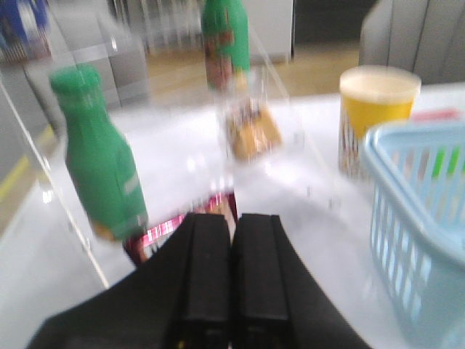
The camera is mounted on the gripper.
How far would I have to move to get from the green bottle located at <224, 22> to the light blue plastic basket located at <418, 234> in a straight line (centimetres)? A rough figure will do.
34 centimeters
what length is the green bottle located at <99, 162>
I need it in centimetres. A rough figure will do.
19 centimeters
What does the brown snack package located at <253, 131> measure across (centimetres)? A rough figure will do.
7 centimeters
